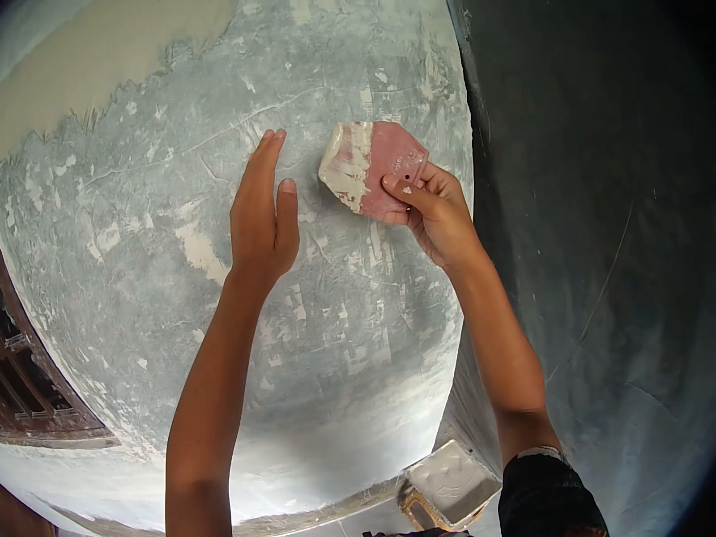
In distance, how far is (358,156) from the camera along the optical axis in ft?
0.86

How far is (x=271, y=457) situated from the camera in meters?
0.56

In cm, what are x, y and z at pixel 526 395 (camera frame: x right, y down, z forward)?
(21.4, 15.4, 26.7)

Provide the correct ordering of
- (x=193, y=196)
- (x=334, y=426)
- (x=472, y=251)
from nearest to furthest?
(x=472, y=251) → (x=193, y=196) → (x=334, y=426)

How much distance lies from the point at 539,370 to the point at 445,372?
0.44 m

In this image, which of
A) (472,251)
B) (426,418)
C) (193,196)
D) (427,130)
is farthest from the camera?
(426,418)

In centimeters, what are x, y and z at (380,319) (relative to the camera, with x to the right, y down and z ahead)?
(4.3, 9.5, 51.4)

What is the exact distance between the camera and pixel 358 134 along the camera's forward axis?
0.25m

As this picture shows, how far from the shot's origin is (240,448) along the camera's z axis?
0.52 meters

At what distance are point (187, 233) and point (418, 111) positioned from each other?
0.40 metres

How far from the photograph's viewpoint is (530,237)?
0.44 meters

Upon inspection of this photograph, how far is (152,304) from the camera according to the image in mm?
325

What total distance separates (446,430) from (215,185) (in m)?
1.89

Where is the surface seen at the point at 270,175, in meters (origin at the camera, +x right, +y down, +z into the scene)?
(-0.080, -0.087, 0.236)

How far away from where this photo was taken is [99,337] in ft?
0.95

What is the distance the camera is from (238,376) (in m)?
0.26

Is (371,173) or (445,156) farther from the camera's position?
(445,156)

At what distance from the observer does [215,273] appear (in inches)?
14.02

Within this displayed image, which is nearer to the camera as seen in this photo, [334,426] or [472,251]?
[472,251]

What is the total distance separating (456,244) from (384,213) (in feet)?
0.27

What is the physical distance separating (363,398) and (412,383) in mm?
141

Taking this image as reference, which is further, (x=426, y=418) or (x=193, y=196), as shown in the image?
(x=426, y=418)

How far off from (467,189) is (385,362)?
0.39 meters
